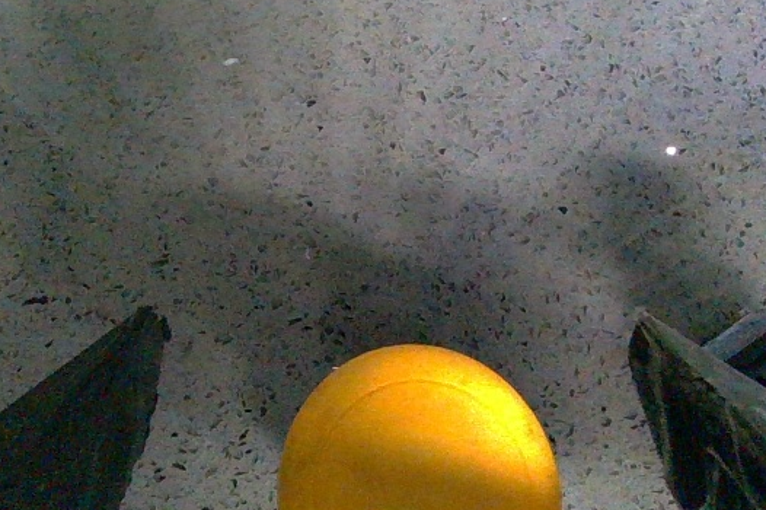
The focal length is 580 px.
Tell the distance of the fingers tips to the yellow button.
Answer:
0.03 m
